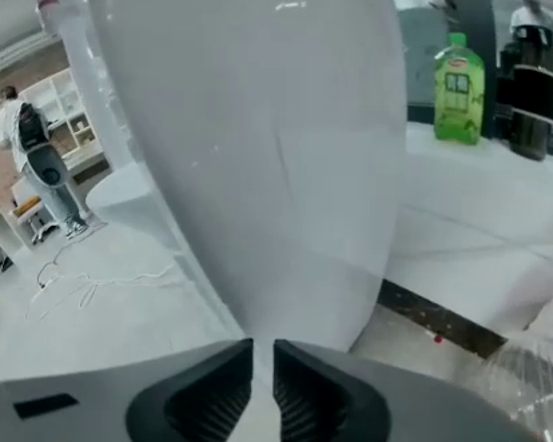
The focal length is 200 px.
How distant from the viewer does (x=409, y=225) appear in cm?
31.0

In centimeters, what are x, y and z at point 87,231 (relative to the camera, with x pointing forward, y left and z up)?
(136.9, 168.0, -5.8)

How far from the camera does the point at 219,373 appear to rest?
0.069 meters

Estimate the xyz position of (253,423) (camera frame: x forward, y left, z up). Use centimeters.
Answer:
(28.1, 4.0, -39.8)

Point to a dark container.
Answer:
(528, 96)

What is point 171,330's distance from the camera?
500 mm

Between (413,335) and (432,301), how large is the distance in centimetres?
10.5

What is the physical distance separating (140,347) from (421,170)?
79.7 cm

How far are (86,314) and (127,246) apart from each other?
474mm

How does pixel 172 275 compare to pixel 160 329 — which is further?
pixel 172 275

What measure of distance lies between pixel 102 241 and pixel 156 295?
95.0 centimetres

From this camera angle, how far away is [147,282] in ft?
2.265

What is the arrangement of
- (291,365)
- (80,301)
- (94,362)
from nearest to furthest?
1. (291,365)
2. (94,362)
3. (80,301)

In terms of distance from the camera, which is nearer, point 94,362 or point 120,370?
point 120,370

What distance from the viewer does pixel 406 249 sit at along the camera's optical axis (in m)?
0.337

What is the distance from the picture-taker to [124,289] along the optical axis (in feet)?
2.213

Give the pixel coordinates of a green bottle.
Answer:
(457, 91)

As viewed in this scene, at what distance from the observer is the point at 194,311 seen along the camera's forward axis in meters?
0.545

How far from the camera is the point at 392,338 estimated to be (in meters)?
0.385
